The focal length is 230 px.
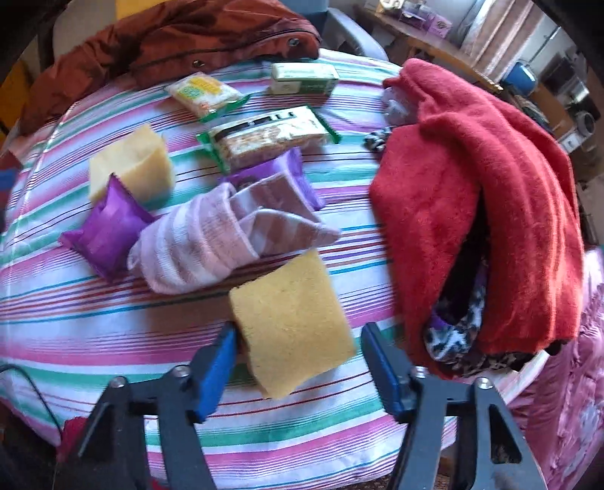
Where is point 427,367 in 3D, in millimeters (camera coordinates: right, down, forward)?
(89, 73, 135)

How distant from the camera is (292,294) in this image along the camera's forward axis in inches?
4.56

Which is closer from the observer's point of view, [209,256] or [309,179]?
[209,256]

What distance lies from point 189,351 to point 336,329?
9.4 centimetres

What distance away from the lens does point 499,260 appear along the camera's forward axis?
0.105 meters

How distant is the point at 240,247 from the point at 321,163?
0.119 m

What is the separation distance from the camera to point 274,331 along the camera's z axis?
10.7 cm

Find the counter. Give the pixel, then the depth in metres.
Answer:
(113, 339), 0.122 metres

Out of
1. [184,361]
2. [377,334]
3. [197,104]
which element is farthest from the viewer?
[197,104]

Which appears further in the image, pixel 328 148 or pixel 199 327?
pixel 328 148

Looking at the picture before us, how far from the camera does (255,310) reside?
0.109 meters

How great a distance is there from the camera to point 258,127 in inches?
6.58

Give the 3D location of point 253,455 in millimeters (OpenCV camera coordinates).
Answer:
(-32, 128, 114)

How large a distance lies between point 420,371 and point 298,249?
0.093 metres

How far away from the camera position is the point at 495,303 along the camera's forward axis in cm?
10.7

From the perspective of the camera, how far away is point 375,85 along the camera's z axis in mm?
243

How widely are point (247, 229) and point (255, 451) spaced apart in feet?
0.470

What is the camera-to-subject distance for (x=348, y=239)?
0.169 m
